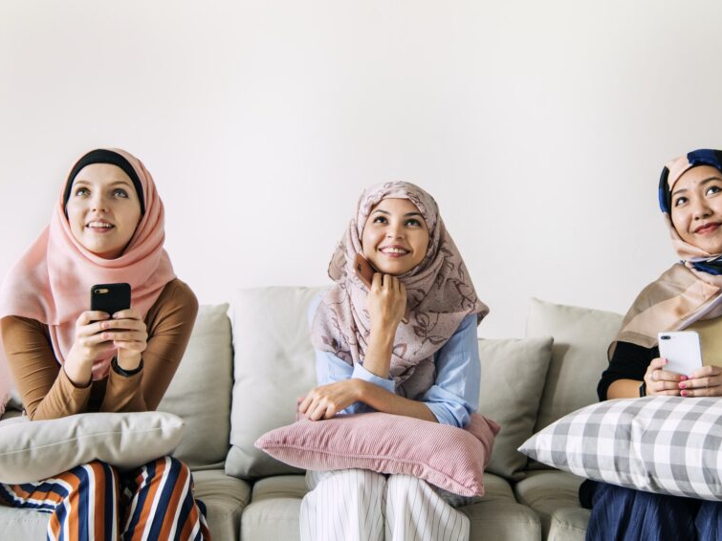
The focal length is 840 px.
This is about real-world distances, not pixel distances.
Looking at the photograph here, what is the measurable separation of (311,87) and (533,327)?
1.07 metres

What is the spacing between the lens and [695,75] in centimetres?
274

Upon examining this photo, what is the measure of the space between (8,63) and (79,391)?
142cm

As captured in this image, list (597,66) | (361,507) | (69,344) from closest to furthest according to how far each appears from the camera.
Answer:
(361,507) < (69,344) < (597,66)

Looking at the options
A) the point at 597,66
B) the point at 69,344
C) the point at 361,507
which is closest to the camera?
the point at 361,507

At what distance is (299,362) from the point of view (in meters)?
2.36

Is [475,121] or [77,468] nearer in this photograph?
[77,468]

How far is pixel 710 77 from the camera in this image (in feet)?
8.99

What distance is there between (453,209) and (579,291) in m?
0.50

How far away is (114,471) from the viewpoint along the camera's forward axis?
68.3 inches

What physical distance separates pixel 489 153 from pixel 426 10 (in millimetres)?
520

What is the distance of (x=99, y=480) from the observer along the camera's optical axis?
66.1 inches

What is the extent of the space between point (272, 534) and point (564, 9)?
1.94 metres

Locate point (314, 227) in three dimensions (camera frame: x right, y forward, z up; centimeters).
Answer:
(-15, 275, 14)

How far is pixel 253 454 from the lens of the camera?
7.35ft

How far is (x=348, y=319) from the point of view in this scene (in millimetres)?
2067

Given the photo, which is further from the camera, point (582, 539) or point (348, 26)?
point (348, 26)

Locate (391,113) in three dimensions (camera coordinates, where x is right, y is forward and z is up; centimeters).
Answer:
(10, 276, 52)

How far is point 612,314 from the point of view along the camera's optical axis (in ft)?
8.00

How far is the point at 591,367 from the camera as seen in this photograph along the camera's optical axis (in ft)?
7.72

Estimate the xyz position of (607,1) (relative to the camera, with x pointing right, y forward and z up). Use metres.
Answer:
(0.82, 2.76, 0.90)

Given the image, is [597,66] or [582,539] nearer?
[582,539]

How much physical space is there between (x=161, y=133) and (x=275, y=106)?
386 mm
